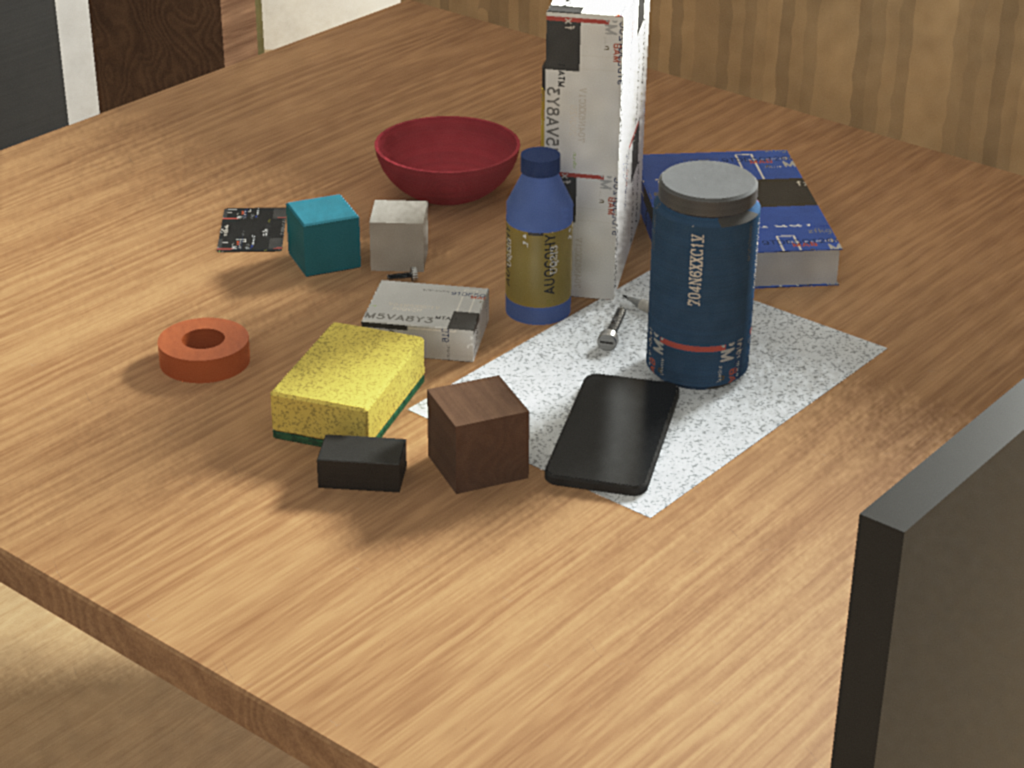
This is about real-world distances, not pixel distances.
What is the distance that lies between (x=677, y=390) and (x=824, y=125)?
1.814 feet

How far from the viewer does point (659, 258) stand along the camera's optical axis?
139.2cm

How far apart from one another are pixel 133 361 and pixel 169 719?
1140 millimetres

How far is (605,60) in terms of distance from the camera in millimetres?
1454

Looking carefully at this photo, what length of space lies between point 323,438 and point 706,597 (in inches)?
11.94

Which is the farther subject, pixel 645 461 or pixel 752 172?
pixel 752 172

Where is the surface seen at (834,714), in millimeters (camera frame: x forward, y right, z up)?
(1112, 183, -188)

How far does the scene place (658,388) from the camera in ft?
4.641

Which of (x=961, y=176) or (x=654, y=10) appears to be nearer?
(x=961, y=176)

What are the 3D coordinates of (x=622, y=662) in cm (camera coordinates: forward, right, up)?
(115.2, 6.5, -16.4)

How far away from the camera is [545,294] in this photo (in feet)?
4.931

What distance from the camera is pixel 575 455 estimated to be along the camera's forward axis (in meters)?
1.334

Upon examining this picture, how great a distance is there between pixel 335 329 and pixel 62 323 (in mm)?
234

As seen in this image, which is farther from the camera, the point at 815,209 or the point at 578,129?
the point at 815,209

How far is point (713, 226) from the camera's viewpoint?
1.358 meters

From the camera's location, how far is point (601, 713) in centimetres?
111.1

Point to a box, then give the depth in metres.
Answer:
[598,129], 1.482 metres

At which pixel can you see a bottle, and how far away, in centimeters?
(539, 241), 148.0 centimeters

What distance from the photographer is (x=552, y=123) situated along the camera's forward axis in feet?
4.877
